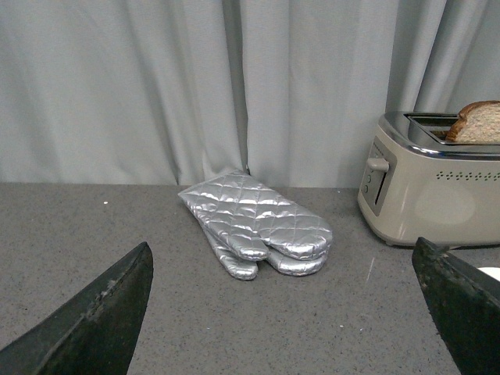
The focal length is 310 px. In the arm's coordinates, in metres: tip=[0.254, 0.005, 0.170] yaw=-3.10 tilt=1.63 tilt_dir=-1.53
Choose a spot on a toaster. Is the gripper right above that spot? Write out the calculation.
Toaster: pixel (430, 187)
Where the gripper would land: below the picture
Gap right in the picture ~ 0.257 m
Gap up in the picture ~ 0.322 m
Picture right, in the arm's axes = (cos(yaw), sin(yaw)) = (cos(-3.10), sin(-3.10)) = (-0.999, -0.042)
Picture up, in the arm's axes = (-sin(yaw), cos(yaw)) = (0.042, -0.999)
Move = gap right * picture right + gap up * picture up = 0.257 * (-0.999, -0.042) + 0.322 * (0.042, -0.999) = (-0.243, -0.332) m
Target = tip + move = (0.254, 0.005) + (-0.243, -0.332) = (0.011, -0.327) m
Length of the move = sqrt((-0.243)**2 + (-0.332)**2) = 0.411 m
Lined up (within 0.02 m)? 0.411 >= 0.02, so no
